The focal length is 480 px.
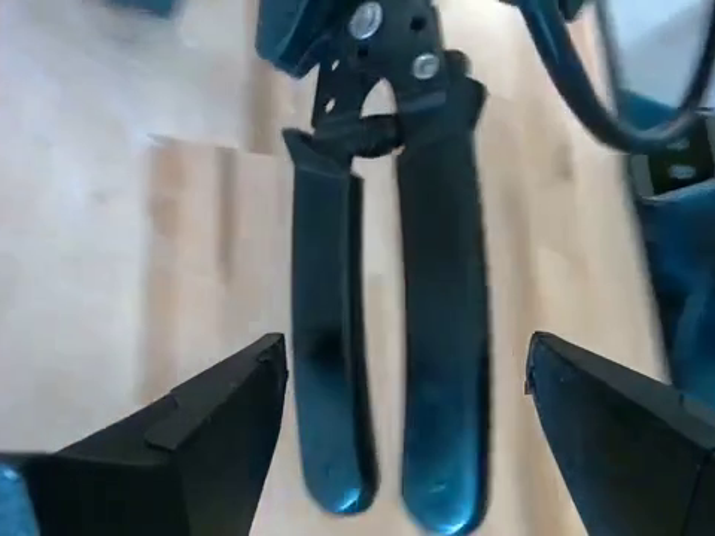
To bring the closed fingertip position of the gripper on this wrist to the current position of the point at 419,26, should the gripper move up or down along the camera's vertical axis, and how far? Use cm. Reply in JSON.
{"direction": "up", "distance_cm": 7.0}

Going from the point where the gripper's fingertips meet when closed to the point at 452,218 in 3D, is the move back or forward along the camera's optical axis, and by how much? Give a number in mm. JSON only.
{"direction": "back", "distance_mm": 23}

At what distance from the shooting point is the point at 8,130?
5.47 inches

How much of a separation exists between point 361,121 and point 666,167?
0.815 ft

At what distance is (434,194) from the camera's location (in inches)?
3.46

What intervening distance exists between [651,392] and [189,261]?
0.131 m

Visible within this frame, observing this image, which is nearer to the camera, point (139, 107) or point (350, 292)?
point (350, 292)

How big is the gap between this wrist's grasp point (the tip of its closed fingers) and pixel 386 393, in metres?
0.075

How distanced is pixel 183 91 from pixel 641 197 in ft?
0.849

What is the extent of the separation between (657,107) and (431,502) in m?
0.355

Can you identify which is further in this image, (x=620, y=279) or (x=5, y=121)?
(x=620, y=279)

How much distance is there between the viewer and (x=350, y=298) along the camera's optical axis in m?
0.099

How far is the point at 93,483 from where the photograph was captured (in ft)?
0.140

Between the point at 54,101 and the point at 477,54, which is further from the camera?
the point at 477,54

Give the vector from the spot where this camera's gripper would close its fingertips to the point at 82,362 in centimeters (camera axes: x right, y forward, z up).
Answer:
(-8.9, 2.6, -0.6)

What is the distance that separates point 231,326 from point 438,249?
9.3cm

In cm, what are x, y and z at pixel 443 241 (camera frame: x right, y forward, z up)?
(1.5, 8.6, 0.5)

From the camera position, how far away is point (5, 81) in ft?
0.464

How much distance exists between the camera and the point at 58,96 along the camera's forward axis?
147mm

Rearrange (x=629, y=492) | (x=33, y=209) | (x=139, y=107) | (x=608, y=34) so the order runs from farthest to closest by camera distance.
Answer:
1. (x=608, y=34)
2. (x=139, y=107)
3. (x=33, y=209)
4. (x=629, y=492)

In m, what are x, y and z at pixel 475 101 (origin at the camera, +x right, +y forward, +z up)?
(0.022, 0.089, 0.031)

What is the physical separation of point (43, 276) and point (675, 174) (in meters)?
0.306

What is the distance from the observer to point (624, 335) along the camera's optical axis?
0.261 metres

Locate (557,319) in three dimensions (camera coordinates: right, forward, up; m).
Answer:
(0.100, 0.236, -0.026)

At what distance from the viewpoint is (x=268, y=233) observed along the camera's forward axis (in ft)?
0.561

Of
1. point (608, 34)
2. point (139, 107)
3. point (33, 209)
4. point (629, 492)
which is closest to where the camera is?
point (629, 492)

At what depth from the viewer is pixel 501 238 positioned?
0.752 feet
